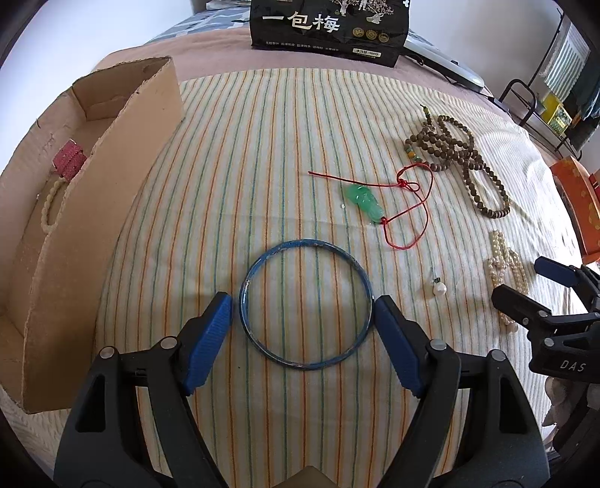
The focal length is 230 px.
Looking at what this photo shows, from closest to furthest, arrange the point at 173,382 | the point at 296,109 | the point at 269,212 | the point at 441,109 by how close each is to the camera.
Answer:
the point at 173,382 < the point at 269,212 < the point at 296,109 < the point at 441,109

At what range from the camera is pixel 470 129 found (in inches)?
8.49

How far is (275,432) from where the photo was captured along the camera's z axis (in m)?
0.086

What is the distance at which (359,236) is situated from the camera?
0.135 m

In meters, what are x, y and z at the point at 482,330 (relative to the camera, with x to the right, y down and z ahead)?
(0.127, 0.065, 0.115)

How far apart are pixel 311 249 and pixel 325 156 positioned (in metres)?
0.073

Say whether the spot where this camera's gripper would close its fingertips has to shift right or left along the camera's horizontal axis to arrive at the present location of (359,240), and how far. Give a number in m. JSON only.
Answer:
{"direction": "right", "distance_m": 0.035}

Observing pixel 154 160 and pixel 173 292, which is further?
pixel 154 160

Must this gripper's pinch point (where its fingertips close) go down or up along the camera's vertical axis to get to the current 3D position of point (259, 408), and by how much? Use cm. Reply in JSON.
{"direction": "down", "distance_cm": 5.1}

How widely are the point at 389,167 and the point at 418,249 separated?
6.8 cm

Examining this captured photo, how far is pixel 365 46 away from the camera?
9.86 inches

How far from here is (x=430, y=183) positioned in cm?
16.2

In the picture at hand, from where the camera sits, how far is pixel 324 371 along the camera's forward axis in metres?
0.102

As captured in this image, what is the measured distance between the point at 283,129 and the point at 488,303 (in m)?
0.208

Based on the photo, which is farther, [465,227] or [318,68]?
[318,68]

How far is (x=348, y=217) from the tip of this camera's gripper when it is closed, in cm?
5.6

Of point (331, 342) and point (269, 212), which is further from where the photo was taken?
point (269, 212)

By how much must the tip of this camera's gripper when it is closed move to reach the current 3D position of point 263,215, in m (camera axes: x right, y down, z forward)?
(-0.022, -0.048, 0.004)

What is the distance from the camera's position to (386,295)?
111 millimetres

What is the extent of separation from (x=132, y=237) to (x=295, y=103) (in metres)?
0.173

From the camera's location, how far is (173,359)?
0.062m

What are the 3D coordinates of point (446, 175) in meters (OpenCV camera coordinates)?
(0.127, -0.054, 0.169)

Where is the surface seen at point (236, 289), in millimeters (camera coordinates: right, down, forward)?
(-34, 28, 116)

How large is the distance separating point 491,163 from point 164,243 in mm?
327

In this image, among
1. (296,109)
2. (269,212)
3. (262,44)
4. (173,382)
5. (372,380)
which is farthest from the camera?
(262,44)

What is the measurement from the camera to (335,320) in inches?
4.47

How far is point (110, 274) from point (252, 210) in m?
0.104
